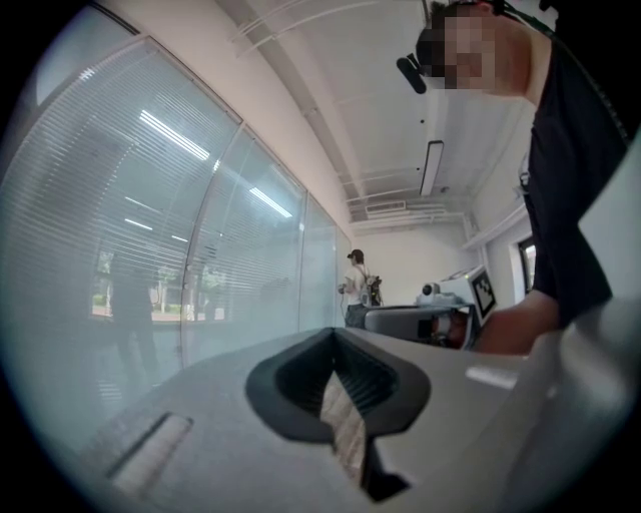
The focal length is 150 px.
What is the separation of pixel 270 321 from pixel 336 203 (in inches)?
91.27

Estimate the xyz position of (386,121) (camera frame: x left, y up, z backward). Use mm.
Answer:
(-903, 1938, -1671)

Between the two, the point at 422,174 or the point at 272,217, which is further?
the point at 422,174

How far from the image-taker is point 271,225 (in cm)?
123.8

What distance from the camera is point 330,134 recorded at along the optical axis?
6.756 ft

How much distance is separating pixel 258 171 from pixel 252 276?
846 millimetres

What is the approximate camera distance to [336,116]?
5.403 feet

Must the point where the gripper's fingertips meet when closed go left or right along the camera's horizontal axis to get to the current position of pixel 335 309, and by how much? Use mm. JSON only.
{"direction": "right", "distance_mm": 175}

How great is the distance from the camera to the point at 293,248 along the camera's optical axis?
1.51 m

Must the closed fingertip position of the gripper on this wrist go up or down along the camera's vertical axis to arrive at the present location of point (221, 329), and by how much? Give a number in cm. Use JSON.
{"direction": "down", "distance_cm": 38.6}

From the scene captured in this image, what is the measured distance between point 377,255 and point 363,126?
2.73 metres

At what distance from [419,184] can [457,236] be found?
152.1 centimetres

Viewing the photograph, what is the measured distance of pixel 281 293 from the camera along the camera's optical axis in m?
1.29

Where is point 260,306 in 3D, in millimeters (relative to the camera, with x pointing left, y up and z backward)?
(472, -382, -1058)

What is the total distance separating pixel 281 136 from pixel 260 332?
1.88 meters

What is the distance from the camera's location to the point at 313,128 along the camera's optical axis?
196.5cm

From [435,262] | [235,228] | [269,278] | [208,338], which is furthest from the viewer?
[435,262]

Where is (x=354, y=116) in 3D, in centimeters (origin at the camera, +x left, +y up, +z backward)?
(-43.0, 196.8, -167.5)

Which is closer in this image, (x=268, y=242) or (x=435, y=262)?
(x=268, y=242)

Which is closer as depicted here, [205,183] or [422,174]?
[205,183]

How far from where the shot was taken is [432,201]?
2.88m

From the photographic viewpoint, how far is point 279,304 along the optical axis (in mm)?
1248

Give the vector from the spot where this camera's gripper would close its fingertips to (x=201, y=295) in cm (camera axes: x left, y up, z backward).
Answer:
(66.6, -16.2, -56.4)

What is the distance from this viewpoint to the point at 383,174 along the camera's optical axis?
2.71m

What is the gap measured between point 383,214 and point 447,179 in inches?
59.64

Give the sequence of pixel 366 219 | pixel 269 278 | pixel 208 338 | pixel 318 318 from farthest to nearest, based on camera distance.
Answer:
1. pixel 366 219
2. pixel 318 318
3. pixel 269 278
4. pixel 208 338

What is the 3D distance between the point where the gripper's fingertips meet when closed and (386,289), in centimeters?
355.4
